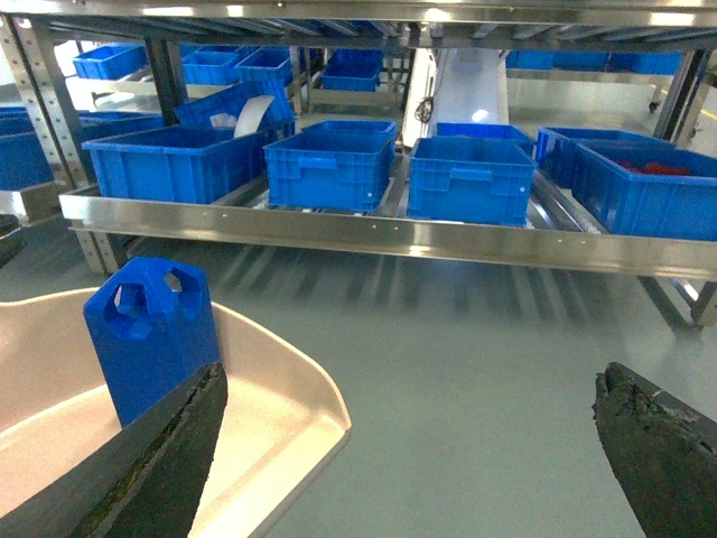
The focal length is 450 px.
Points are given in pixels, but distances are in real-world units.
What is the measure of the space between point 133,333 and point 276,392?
0.274ft

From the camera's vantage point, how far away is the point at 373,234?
3.925 feet

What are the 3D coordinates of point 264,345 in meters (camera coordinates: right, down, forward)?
(-0.055, 0.037, 0.251)

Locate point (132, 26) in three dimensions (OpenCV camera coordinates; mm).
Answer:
(-726, -796, 1409)

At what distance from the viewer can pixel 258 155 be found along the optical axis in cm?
159.7

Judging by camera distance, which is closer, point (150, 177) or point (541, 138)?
point (150, 177)

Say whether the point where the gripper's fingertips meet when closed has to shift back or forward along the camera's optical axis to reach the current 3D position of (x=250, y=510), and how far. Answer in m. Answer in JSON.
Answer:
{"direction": "forward", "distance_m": 0.095}

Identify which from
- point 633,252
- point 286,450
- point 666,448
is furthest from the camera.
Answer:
point 633,252

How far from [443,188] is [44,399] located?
42.71 inches

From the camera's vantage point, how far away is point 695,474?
0.234 ft

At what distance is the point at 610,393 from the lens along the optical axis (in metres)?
0.09

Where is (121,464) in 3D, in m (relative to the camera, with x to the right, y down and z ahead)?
(-0.037, 0.029, 0.069)

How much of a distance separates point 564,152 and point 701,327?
2.495ft

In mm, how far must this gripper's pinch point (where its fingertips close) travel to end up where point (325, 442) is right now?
142

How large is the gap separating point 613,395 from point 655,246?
1221 mm

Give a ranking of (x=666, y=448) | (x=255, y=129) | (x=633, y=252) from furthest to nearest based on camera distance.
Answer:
(x=255, y=129) > (x=633, y=252) > (x=666, y=448)

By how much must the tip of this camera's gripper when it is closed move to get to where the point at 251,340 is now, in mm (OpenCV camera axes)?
(-73, 12, 154)

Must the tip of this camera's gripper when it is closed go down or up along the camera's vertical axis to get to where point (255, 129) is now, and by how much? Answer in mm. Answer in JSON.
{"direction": "up", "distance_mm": 560}

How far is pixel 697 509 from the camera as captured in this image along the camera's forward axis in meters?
0.07

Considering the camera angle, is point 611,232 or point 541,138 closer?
point 611,232

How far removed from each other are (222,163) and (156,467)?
4.516ft

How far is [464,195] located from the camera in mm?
1213

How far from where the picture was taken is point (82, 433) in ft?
0.79

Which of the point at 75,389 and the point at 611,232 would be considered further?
the point at 611,232

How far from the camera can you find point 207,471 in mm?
92

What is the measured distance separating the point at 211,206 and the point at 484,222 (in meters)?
0.76

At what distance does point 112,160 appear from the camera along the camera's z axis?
1264 millimetres
